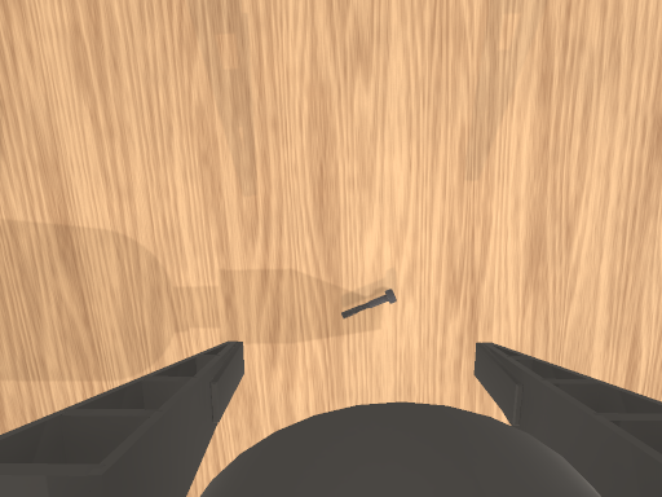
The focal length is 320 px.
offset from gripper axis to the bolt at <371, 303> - Right: 0.9 cm, up: 1.2 cm.
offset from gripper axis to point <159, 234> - Left: 10.3 cm, up: 4.9 cm.
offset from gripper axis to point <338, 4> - Left: 0.9 cm, up: 15.9 cm.
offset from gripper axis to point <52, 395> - Left: 17.4 cm, down: 4.4 cm.
